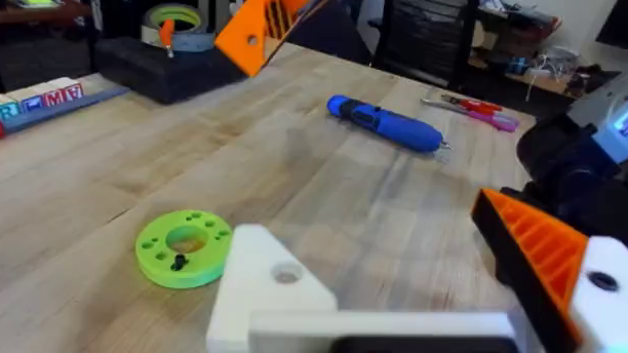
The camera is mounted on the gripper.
How much distance separates the camera from the spot at (596,171) (centimetres)? Tell me briefly.
Answer:
From the lens, the spot at (596,171) is about 33.3cm away.
For this image, is the spot at (435,260) less than 70cm away from the camera?
Answer:
Yes.
Guess how far the spot at (54,88) is from the lens. (Unit: centimetres) Tell me briefly.
Answer:
The spot at (54,88) sits 53.7cm from the camera.
i need the depth for the spot at (453,139)
(Unit: centimetres) Tell me briefly.
Answer:
From the lens, the spot at (453,139) is about 68.1cm away.
